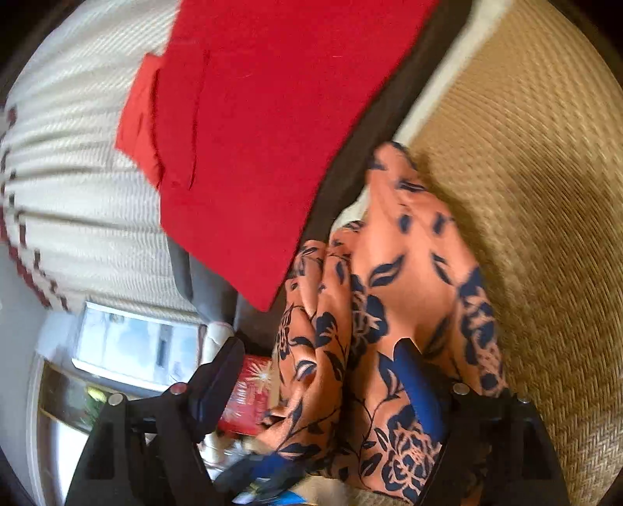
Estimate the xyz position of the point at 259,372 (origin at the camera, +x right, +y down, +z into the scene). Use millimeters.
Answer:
(-218, 395, 852)

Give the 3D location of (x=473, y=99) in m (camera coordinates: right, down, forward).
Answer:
(0.158, -0.171, 0.153)

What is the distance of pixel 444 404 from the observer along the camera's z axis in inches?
2.53

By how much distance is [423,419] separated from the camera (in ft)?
0.23

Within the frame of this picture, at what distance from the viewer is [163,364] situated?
4.103 feet

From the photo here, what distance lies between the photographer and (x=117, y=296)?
3.851 feet

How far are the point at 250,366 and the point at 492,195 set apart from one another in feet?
3.02

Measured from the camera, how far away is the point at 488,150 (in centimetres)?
14.5

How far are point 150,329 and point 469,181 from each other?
175.9 cm

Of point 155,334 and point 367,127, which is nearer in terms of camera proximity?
point 367,127

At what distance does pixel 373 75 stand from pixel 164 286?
1.39m

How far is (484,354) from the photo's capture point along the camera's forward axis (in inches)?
4.08

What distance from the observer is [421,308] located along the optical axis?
154 millimetres

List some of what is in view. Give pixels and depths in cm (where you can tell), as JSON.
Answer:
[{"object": "folded red cloth", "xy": [253, 129]}, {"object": "red printed box", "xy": [245, 393], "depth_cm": 78.9}, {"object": "woven straw mat", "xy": [545, 195]}, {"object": "cream knitted cover", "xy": [70, 187]}]

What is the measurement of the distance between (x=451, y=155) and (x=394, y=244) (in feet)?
0.39

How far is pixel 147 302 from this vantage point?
1259 millimetres

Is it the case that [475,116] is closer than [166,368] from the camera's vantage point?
Yes

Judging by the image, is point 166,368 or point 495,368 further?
point 166,368
